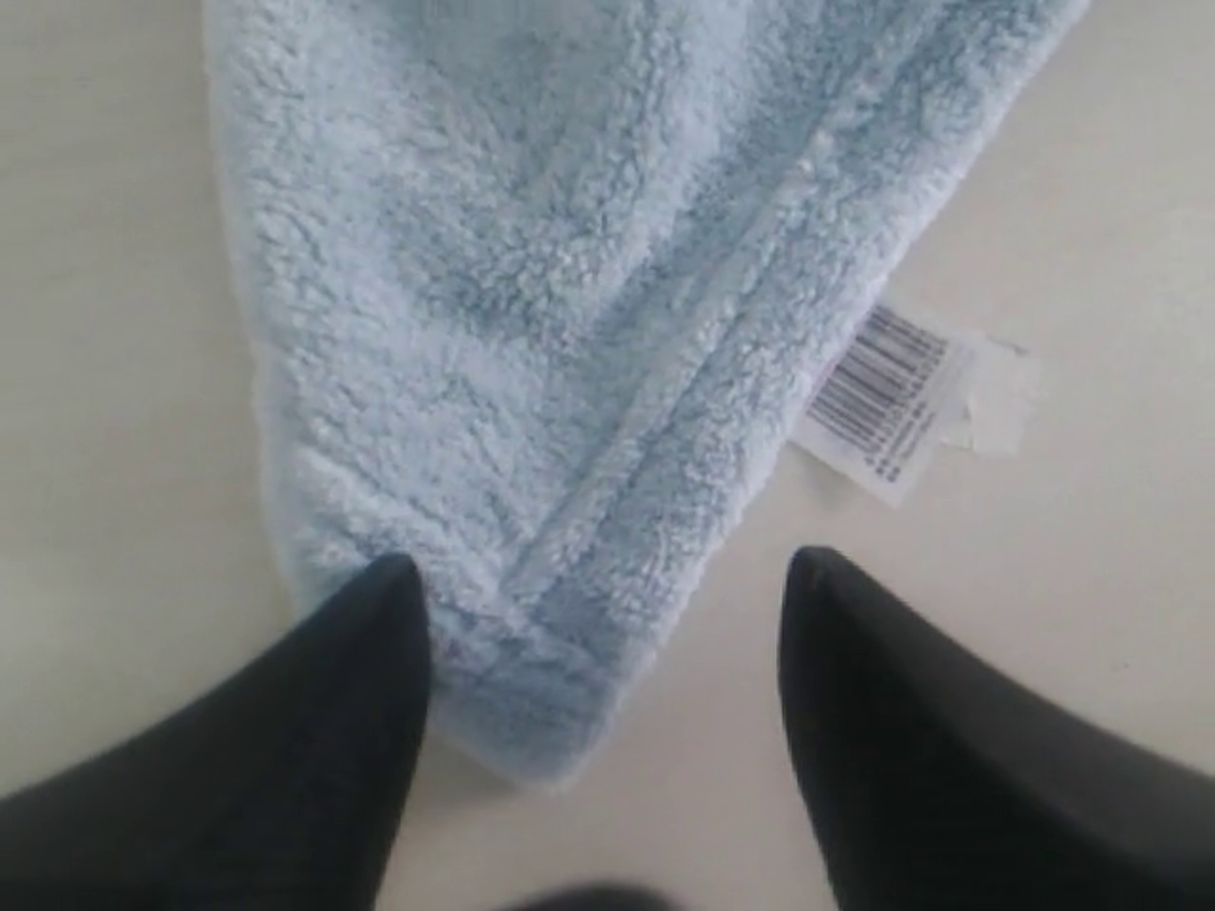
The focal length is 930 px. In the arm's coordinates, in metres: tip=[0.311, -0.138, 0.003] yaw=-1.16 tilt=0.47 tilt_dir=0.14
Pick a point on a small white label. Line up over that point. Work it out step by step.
Small white label: pixel (876, 418)
Spot straight below the gripper: (603, 646)
Error right in the picture ≈ 0.045 m
Error up in the picture ≈ 0.034 m
Picture right, in the arm's axes = (cos(yaw), sin(yaw)) = (cos(-1.16), sin(-1.16)) = (0.399, -0.917)
Picture up, in the arm's axes = (-sin(yaw), cos(yaw)) = (0.917, 0.399)
Move = error right * picture right + error up * picture up = 0.045 * (0.399, -0.917) + 0.034 * (0.917, 0.399) = (0.049, -0.028) m
Target = tip + move = (0.311, -0.138) + (0.049, -0.028) = (0.360, -0.166) m
Length of the move = sqrt(0.049^2 + (-0.028)^2) = 0.056 m
Already lined up (within 0.02 m)? 0.056 >= 0.02, so no
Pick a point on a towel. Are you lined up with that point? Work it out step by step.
Towel: pixel (559, 247)
Spot straight below the gripper: (603, 646)
Error right in the picture ≈ -0.007 m
Error up in the picture ≈ 0.056 m
Picture right, in the arm's axes = (cos(yaw), sin(yaw)) = (cos(-1.16), sin(-1.16)) = (0.399, -0.917)
Picture up, in the arm's axes = (-sin(yaw), cos(yaw)) = (0.917, 0.399)
Move = error right * picture right + error up * picture up = -0.007 * (0.399, -0.917) + 0.056 * (0.917, 0.399) = (0.049, 0.029) m
Target = tip + move = (0.311, -0.138) + (0.049, 0.029) = (0.360, -0.109) m
Length of the move = sqrt(0.049^2 + 0.029^2) = 0.057 m
Lined up (within 0.02 m)? 0.057 >= 0.02, so no
